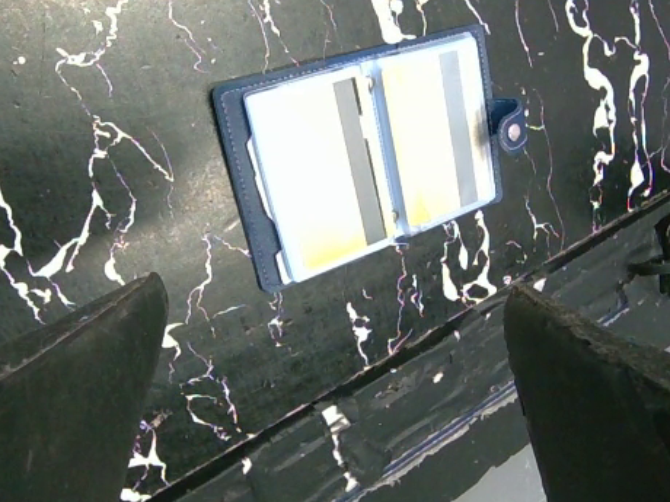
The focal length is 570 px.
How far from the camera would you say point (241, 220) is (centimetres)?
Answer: It's 27.2 centimetres away.
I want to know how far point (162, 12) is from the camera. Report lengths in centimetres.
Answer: Roughly 23.3 centimetres.
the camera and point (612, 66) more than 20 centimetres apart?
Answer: yes
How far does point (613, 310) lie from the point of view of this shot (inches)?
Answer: Its depth is about 17.0 inches.
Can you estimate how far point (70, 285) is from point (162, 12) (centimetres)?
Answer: Looks like 12.2 centimetres.
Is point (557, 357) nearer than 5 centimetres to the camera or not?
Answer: no
